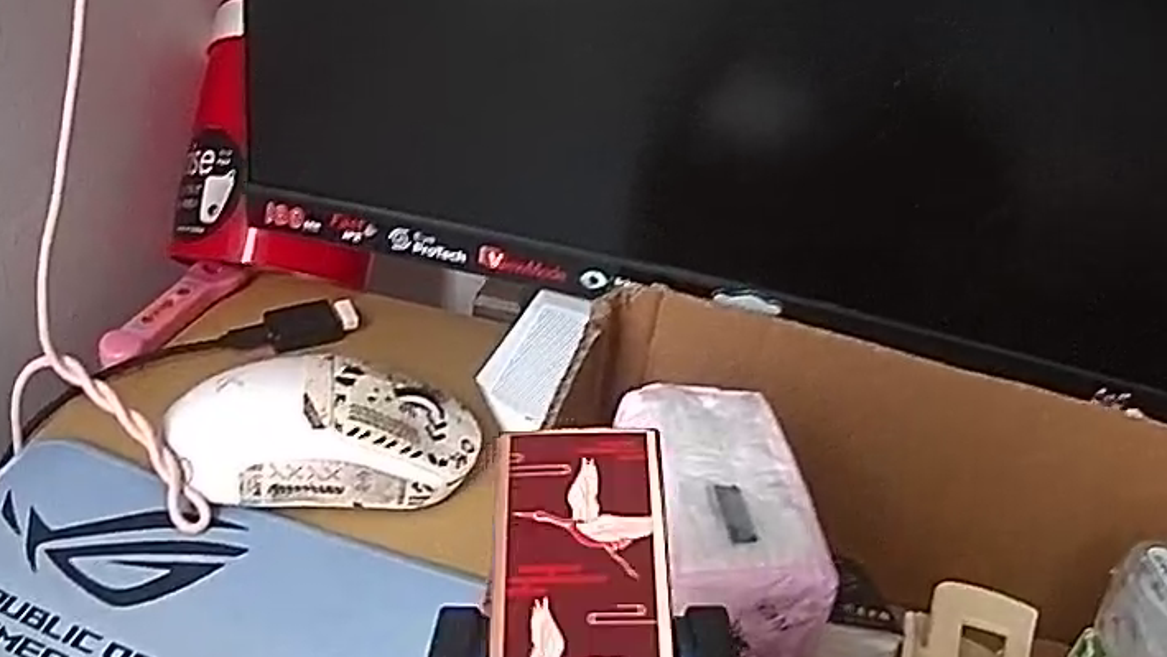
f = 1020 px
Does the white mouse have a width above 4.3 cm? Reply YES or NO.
YES

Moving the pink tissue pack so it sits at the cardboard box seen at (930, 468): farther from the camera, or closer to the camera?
Farther

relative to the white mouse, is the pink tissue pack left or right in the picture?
Right

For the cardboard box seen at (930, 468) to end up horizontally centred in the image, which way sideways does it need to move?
Left

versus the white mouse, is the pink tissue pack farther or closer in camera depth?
Closer

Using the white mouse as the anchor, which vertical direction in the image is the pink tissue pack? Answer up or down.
Down

